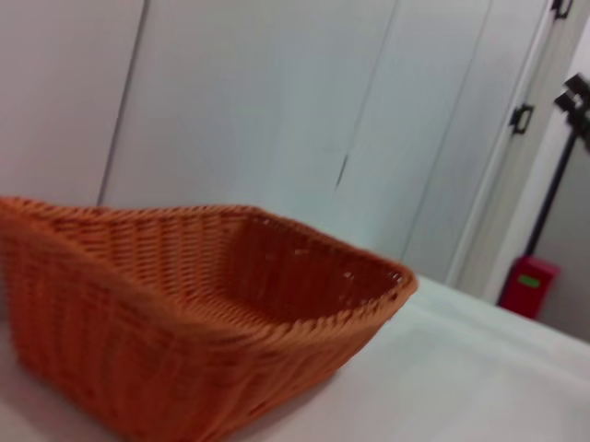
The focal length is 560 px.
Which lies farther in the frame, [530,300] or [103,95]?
[530,300]

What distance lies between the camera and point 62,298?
0.313 m

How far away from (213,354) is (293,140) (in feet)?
1.434

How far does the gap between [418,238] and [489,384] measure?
582mm

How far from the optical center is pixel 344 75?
712 mm

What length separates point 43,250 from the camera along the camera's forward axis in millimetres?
313

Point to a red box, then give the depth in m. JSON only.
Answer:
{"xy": [527, 285], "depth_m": 1.737}

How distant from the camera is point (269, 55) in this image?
1.922 ft

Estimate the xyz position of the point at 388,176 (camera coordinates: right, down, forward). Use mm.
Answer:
(163, -77, 919)

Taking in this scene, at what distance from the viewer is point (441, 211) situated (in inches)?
46.53

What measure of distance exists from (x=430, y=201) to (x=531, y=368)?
510 millimetres

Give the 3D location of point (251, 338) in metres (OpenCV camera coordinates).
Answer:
(-0.018, 0.056, 0.271)

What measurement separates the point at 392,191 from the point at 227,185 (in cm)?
42.4

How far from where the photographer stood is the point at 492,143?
1309mm

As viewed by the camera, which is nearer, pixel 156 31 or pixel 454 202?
pixel 156 31

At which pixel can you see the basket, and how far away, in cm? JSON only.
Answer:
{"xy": [174, 359], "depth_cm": 27.6}

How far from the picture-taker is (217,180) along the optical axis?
1.929 feet

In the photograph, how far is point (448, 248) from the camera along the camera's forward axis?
130.9 cm

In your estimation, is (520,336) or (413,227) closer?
(520,336)
